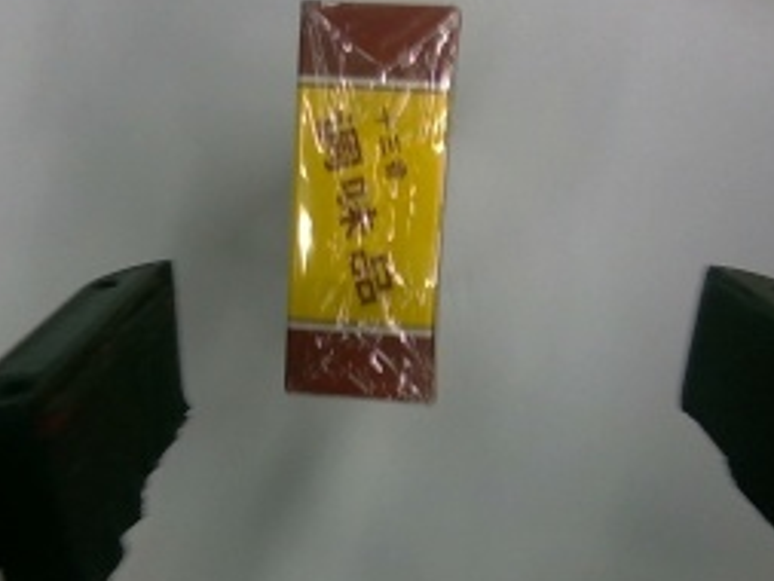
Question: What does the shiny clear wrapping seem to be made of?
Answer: thin plastic film

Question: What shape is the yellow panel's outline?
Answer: rectangular

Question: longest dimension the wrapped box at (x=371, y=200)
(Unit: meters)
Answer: It's 0.057 m long.

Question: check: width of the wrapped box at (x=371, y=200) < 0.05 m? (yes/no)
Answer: yes

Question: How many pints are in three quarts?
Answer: six pints

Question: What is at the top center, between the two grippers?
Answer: a plastic-wrapped seasoning box

